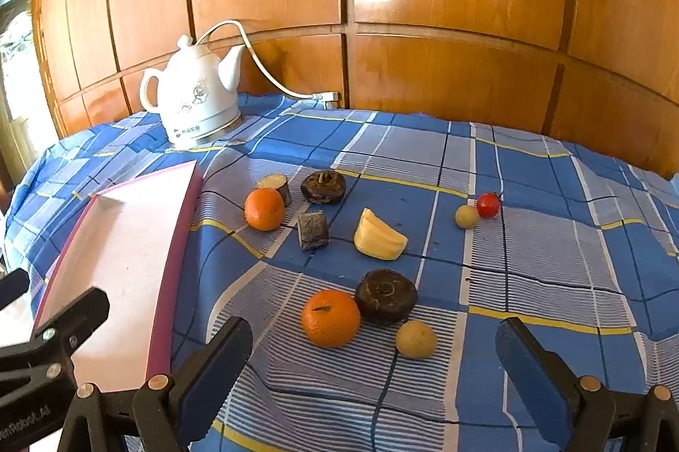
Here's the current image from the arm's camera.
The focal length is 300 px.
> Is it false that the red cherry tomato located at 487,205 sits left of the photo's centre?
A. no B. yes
B.
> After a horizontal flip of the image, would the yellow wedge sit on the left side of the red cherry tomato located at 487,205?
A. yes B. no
B.
